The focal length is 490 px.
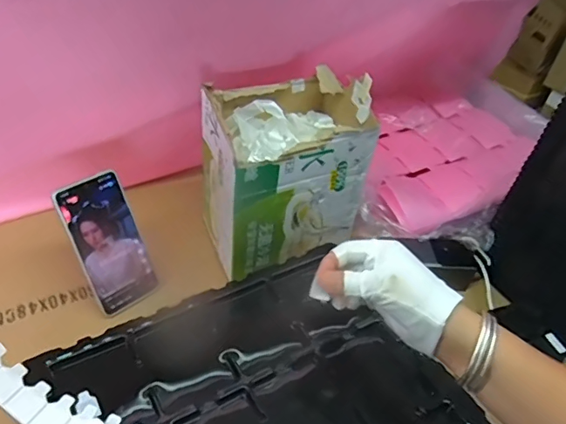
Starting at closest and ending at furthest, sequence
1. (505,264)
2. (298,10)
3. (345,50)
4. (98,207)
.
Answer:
(98,207) < (505,264) < (298,10) < (345,50)

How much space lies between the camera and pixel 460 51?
3.069 ft

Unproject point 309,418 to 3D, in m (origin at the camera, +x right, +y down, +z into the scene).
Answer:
(0.031, 0.245, 0.587)

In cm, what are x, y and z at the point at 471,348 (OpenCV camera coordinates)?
(15.4, 11.2, 40.5)

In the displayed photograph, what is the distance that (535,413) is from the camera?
0.391 metres

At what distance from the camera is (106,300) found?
0.601 m

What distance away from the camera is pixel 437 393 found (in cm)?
50.0

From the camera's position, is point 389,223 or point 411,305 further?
point 389,223

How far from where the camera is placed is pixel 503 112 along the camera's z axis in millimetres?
1023

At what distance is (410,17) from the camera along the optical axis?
33.33 inches

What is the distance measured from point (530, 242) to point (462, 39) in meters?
0.428

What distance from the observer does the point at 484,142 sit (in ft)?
2.828

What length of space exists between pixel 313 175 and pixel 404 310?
216mm

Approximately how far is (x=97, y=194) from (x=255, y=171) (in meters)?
0.198

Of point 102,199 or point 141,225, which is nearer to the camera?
point 102,199

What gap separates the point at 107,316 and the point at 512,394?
1.486 feet

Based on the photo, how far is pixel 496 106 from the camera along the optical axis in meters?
1.021

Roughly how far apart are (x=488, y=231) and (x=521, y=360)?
12.60 inches

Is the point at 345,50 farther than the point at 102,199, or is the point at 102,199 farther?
the point at 345,50

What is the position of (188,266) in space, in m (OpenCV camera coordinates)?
(-0.162, 0.093, 0.837)

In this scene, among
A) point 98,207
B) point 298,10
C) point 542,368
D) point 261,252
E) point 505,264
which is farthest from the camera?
point 298,10

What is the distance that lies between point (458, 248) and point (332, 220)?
0.613 ft

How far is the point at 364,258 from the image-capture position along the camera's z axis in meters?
0.451
